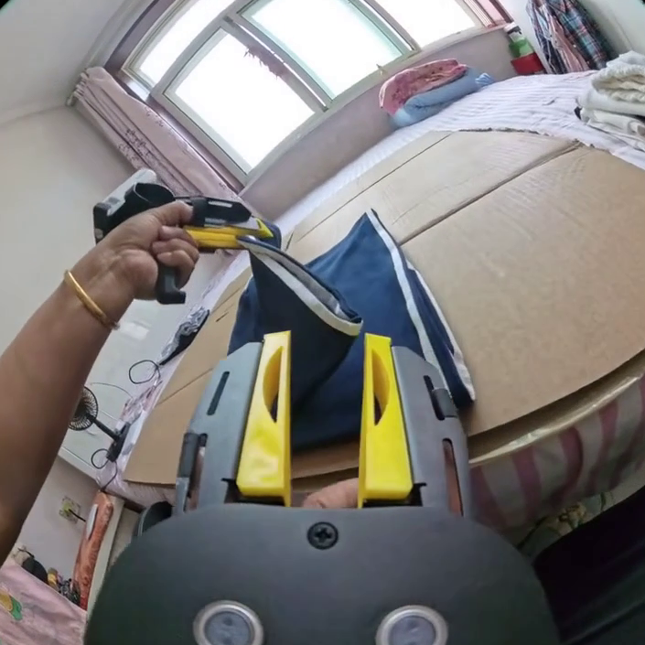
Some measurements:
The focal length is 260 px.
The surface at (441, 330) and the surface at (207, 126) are 383.7 cm apart.
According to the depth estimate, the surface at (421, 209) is 47.9 cm from the camera.
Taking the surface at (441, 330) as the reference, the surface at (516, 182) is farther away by 7.3 cm.
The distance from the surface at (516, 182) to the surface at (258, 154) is 337.1 cm.
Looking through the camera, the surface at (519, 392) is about 15.9 cm away.
